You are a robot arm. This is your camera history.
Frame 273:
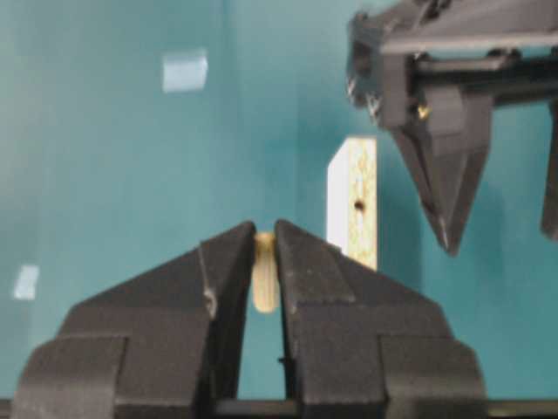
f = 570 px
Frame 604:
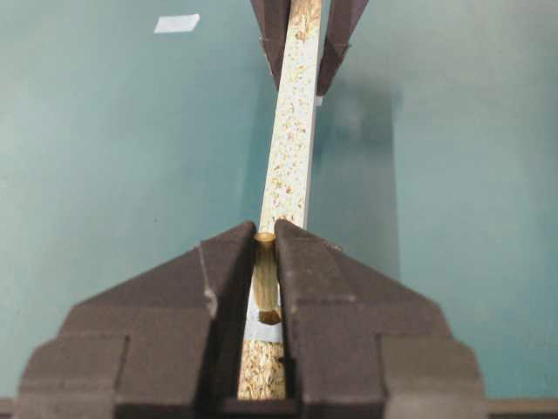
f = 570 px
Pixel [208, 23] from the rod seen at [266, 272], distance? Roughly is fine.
I get 289 mm.
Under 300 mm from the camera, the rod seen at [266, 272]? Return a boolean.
true
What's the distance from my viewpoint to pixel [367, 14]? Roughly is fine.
Roughly 383 mm from the viewpoint.
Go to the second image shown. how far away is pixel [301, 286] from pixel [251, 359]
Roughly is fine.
Looks like 66 mm.
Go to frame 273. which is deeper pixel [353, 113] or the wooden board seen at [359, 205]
Pixel [353, 113] is farther.
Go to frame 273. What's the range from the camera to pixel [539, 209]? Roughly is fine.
Depth: 365 mm.
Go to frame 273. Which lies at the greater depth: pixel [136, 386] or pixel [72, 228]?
Pixel [72, 228] lies farther out.
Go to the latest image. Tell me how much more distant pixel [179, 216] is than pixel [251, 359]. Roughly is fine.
122 mm farther.
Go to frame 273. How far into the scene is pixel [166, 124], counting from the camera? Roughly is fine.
Somewhere near 362 mm.
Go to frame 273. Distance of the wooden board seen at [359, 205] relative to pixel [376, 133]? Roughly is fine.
About 72 mm apart.
